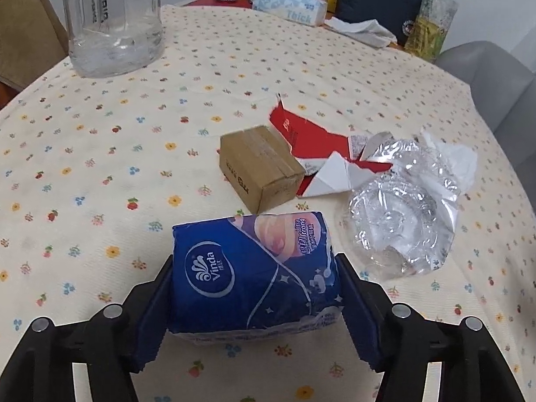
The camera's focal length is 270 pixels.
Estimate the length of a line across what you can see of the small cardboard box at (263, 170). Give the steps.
Actual span: about 5.2 cm
Edge pixels: (238, 130), (284, 203)
Apparent span = sqrt((284 - 238)^2 + (203 - 130)^2) = 86 px
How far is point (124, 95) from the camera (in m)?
0.222
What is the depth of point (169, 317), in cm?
9.0
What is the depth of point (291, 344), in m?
0.111
